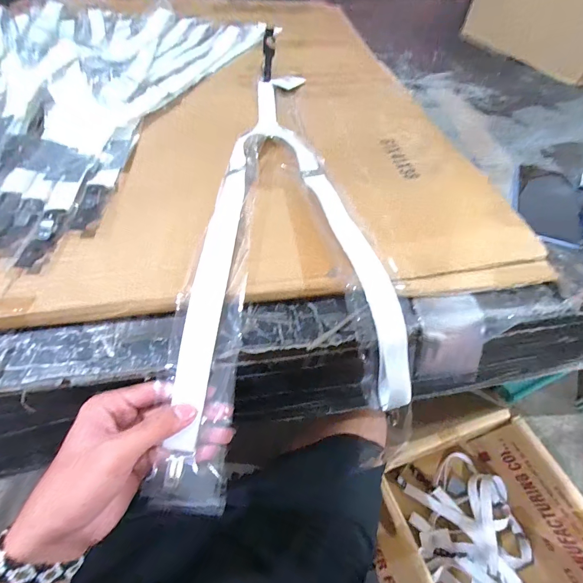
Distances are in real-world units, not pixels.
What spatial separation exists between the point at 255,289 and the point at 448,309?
192 mm

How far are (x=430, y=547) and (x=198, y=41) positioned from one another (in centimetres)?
125.7

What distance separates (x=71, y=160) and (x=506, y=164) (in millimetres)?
596

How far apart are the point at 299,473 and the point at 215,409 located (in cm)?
29.2

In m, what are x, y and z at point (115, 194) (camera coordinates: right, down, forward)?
(-0.203, -0.112, 0.374)

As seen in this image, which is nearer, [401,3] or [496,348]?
[496,348]

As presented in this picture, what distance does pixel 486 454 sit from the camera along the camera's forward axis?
0.860 meters

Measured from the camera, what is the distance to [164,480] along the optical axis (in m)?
0.259

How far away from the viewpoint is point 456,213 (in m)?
0.382

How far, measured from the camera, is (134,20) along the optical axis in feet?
2.154

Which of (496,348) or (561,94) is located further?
(561,94)

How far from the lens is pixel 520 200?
0.436m

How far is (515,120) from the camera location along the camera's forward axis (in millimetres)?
567

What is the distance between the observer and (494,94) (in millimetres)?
625

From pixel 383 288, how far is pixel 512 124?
47.8cm

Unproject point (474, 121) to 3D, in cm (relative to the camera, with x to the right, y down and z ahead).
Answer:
(31.6, -29.3, 55.9)

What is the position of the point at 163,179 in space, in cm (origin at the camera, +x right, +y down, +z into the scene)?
(-16.2, -14.1, 41.0)

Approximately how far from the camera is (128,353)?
0.281 metres

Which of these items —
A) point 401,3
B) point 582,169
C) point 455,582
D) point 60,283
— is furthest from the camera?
point 401,3

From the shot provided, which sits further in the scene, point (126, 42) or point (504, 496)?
point (504, 496)

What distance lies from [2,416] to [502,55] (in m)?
1.101

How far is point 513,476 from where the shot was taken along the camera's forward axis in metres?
0.801

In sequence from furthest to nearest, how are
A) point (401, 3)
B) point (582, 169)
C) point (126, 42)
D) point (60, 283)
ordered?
point (401, 3)
point (126, 42)
point (582, 169)
point (60, 283)
